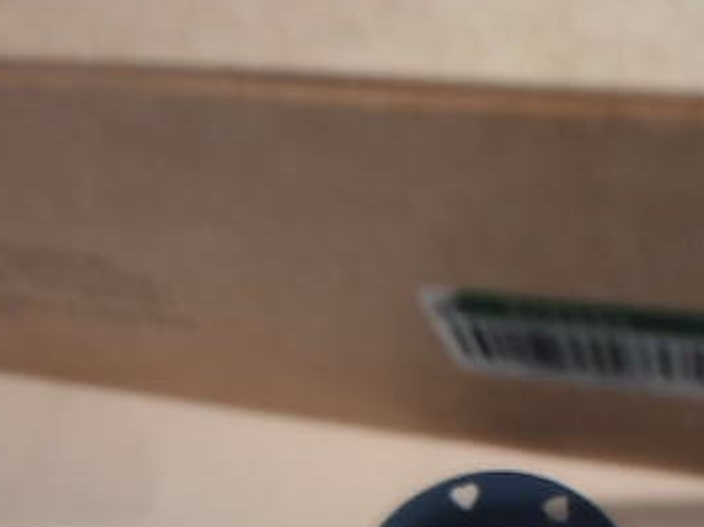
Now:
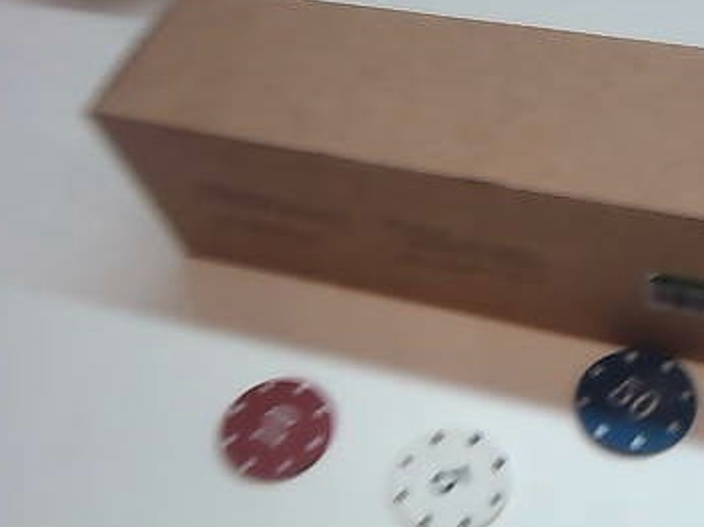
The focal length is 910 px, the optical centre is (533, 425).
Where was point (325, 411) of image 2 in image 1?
out of view
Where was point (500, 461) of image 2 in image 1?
out of view
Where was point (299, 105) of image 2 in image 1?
out of view
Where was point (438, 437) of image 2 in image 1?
out of view
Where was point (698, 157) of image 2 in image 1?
out of view
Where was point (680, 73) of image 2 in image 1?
out of view
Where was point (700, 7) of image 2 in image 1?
out of view
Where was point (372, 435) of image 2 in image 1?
out of view
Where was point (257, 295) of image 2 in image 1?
out of view
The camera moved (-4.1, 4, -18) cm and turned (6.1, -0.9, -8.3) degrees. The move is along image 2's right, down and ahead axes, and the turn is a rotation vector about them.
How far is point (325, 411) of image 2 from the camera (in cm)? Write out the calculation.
Same point in image 1: out of view, so can't triangulate
Depth: about 30.1 cm
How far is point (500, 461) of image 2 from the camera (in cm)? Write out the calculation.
Same point in image 1: out of view, so can't triangulate
Depth: about 28.4 cm
